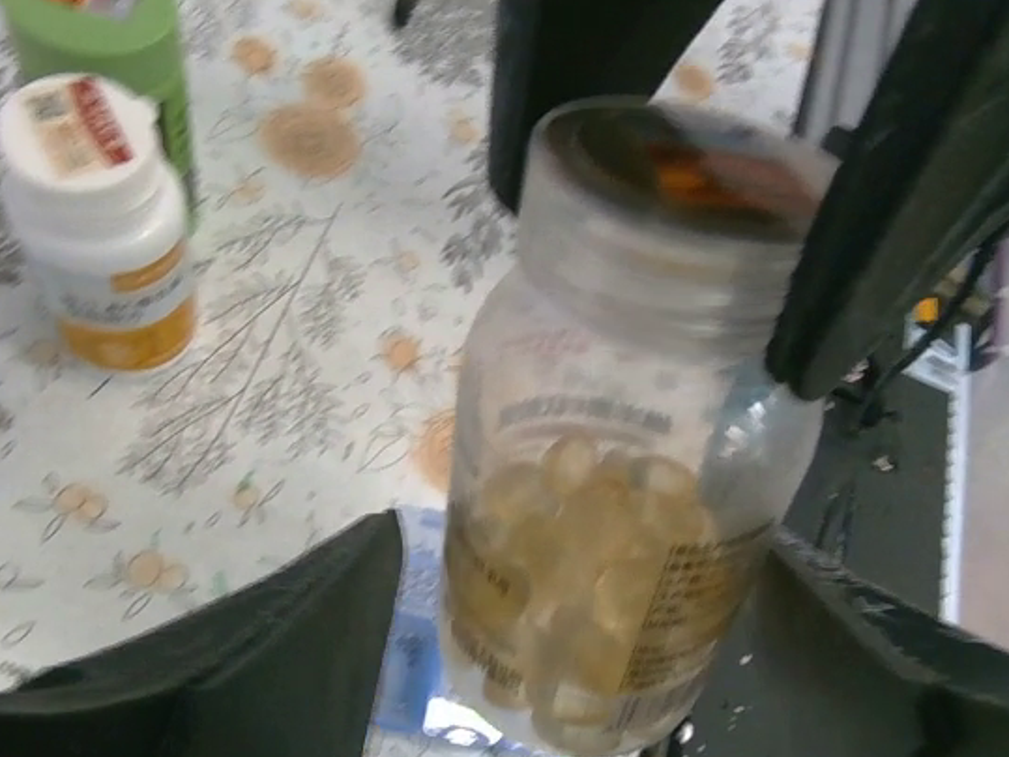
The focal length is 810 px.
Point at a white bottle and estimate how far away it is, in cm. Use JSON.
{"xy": [92, 190], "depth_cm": 22.1}
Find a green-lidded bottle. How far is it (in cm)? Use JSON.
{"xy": [92, 23], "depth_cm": 24.2}
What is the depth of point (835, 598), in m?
0.10
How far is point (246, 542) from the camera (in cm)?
29.9
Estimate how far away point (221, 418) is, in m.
0.31
